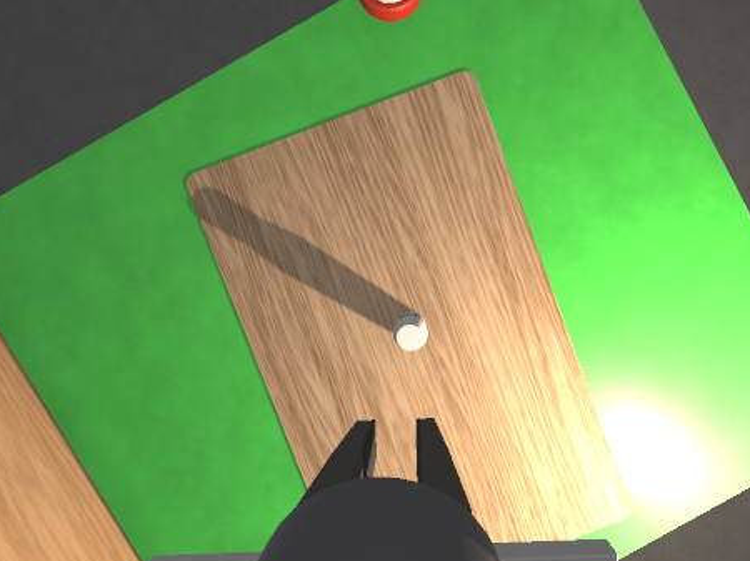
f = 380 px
1. how much to nudge the hand left or right for the bottle at pixel x=410, y=332
5 mm right
2. how much to nudge the hand left or right for the spot at x=344, y=412
90 mm left
3. how much to nudge the hand left or right for the spot at x=532, y=352
176 mm right
4. how much to nudge the hand left or right for the spot at x=330, y=225
107 mm left
5. If the gripper moves 500 mm in the direction it points, is it still short of the bottle at pixel x=410, y=332, or not? (yes/no)
no
6. Project the fingertip-to-spot at x=330, y=225 vector onto the approach axis: how long is it?
363 mm
